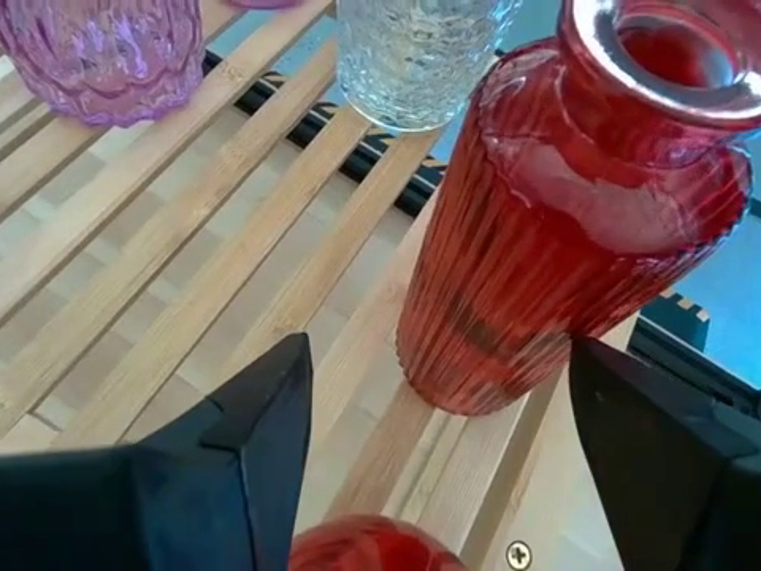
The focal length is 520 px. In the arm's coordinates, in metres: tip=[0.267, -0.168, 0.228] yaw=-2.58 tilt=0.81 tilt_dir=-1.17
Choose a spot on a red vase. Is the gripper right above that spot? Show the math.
Red vase: pixel (595, 191)
Going straight down, the gripper lands at: (396, 431)
Offset right in the picture ≈ 0.015 m
Offset up in the picture ≈ 0.020 m
Picture right, in the arm's axes = (cos(yaw), sin(yaw)) = (cos(-2.58), sin(-2.58)) = (-0.846, -0.533)
Picture up, in the arm's axes = (-sin(yaw), cos(yaw)) = (0.533, -0.846)
Move = offset right × picture right + offset up × picture up = 0.015 × (-0.846, -0.533) + 0.020 × (0.533, -0.846) = (-0.002, -0.025) m
Target = tip + move = (0.267, -0.168) + (-0.002, -0.025) = (0.265, -0.193) m
Length of the move = √((-0.002)² + (-0.025)²) = 0.025 m
Lined up (within 0.02 m)? 0.025 ≥ 0.02, so no
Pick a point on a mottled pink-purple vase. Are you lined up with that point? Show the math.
Mottled pink-purple vase: pixel (108, 54)
Going straight down, the gripper lands at: (396, 431)
Offset right in the picture ≈ -0.103 m
Offset up in the picture ≈ 0.112 m
Picture right, in the arm's axes = (cos(yaw), sin(yaw)) = (cos(-2.58), sin(-2.58)) = (-0.846, -0.533)
Picture up, in the arm's axes = (-sin(yaw), cos(yaw)) = (0.533, -0.846)
Move = offset right × picture right + offset up × picture up = -0.103 × (-0.846, -0.533) + 0.112 × (0.533, -0.846) = (0.147, -0.040) m
Target = tip + move = (0.267, -0.168) + (0.147, -0.040) = (0.414, -0.208) m
Length of the move = √(0.147² + (-0.040)²) = 0.152 m
Lined up (within 0.02 m)? 0.152 ≥ 0.02, so no
